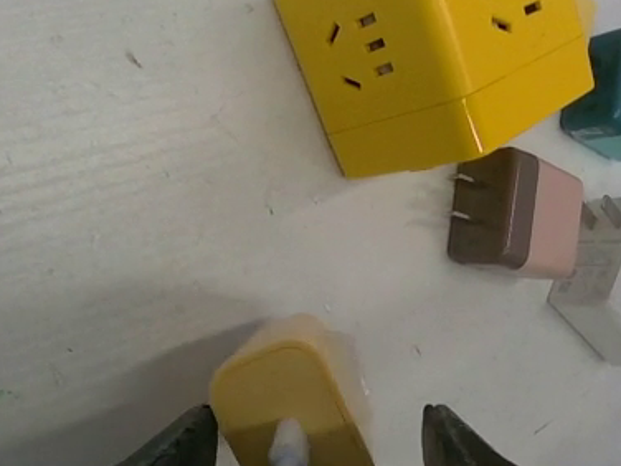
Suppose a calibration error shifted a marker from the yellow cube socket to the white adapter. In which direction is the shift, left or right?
right

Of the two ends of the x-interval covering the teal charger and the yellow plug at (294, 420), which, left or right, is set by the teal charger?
right

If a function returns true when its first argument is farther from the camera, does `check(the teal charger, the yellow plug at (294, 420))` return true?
yes

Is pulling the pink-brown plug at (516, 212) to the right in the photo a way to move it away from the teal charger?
no

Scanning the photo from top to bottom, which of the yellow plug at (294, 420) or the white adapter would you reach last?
the yellow plug

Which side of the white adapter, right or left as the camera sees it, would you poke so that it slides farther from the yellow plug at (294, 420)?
left

